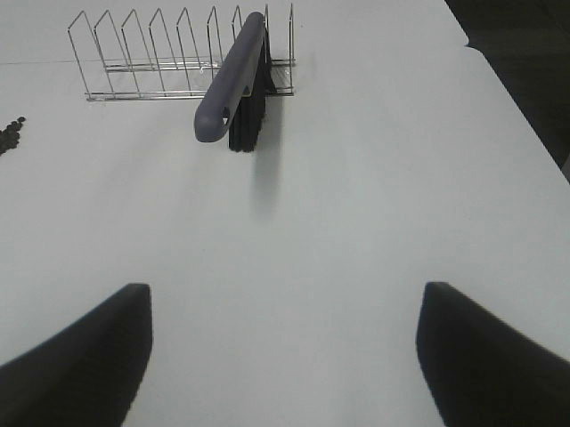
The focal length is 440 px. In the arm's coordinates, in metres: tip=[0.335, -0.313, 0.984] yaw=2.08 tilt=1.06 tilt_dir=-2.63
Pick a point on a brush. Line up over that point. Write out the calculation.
Brush: pixel (232, 76)
Spot straight below the gripper: below the picture
Offset right in the picture ≈ -0.047 m
Offset up in the picture ≈ 0.334 m
Picture right, in the arm's axes = (cos(yaw), sin(yaw)) = (cos(2.08), sin(2.08)) = (-0.487, 0.873)
Picture up, in the arm's axes = (-sin(yaw), cos(yaw)) = (-0.873, -0.487)
Move = offset right × picture right + offset up × picture up = -0.047 × (-0.487, 0.873) + 0.334 × (-0.873, -0.487) = (-0.269, -0.204) m
Target = tip + move = (0.335, -0.313) + (-0.269, -0.204) = (0.066, -0.517) m
Distance to move = √((-0.269)² + (-0.204)²) = 0.338 m
Lined up before the move (within 0.02 m)? 0.338 ≥ 0.02, so no
